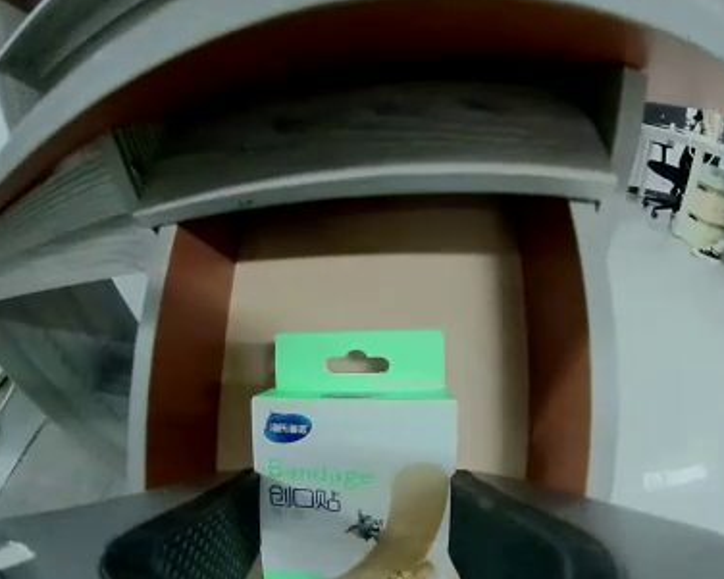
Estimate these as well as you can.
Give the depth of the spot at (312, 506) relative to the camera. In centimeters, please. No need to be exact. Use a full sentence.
By my estimate, the spot at (312, 506) is 8 cm from the camera.
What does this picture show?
A gripper is holding a small product box over an open, seemingly empty drawer in a grey piece of furniture.
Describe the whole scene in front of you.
A white and green box with a picture on its front is held between two dark gripper fingers, above an open drawer with reddish-brown sides and a beige bottom. The drawer belongs to a grey wood-grain piece of furniture. Off to the right is a pale, shiny floor with a dark office chair and other furniture in the background.
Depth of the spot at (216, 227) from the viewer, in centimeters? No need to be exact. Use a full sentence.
The camera is separated from the spot at (216, 227) by 16 cm.
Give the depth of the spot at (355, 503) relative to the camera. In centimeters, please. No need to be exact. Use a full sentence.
The z-distance from the camera to the spot at (355, 503) is 8 cm.
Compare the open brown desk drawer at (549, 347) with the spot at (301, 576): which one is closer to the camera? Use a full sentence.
In the comparison between the open brown desk drawer at (549, 347) and the spot at (301, 576), the closer to the camera is the spot at (301, 576).
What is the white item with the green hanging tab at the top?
A box of bandages
